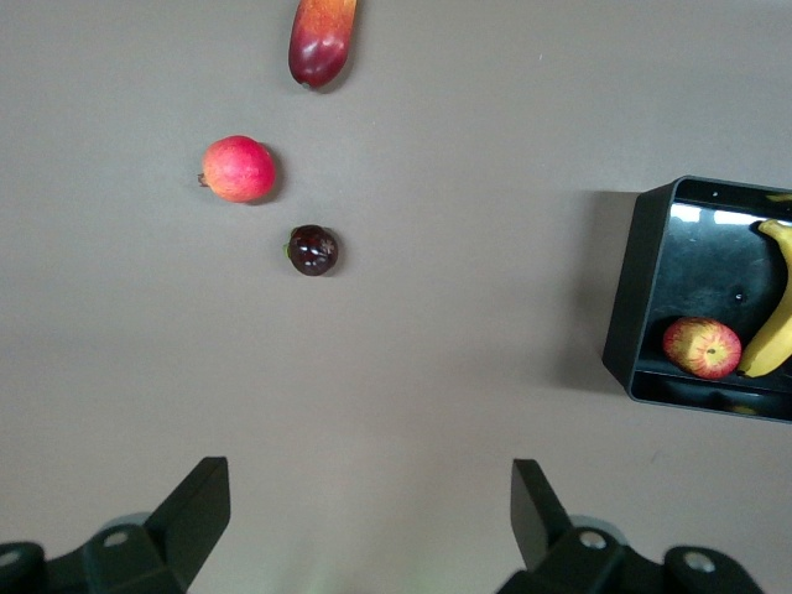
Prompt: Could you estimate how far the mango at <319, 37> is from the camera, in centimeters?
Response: 51.7 cm.

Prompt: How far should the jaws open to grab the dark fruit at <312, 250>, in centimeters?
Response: 5.9 cm.

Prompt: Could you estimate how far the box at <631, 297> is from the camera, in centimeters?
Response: 55.3 cm.

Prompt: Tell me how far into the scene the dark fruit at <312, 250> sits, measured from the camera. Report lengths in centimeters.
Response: 55.7 cm.

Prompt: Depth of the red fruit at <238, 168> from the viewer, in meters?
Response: 0.535 m.

